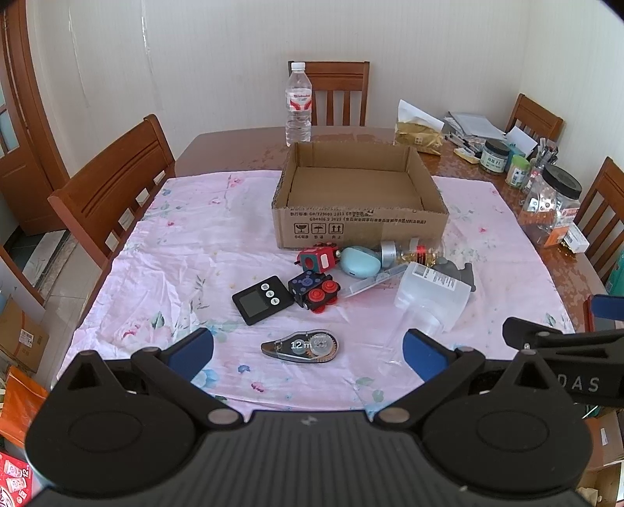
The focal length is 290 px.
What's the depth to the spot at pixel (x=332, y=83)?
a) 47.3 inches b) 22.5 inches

a) 47.3 inches

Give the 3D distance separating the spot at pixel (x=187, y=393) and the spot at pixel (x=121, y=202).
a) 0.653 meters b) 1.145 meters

a) 0.653 meters

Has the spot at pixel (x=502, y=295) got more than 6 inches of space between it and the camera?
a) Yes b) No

a) Yes

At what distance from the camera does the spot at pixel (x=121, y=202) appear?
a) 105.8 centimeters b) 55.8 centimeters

b) 55.8 centimeters

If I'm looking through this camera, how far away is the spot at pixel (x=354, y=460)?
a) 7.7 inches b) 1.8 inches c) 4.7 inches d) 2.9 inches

b) 1.8 inches

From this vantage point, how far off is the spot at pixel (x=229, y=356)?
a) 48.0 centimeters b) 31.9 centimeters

b) 31.9 centimeters

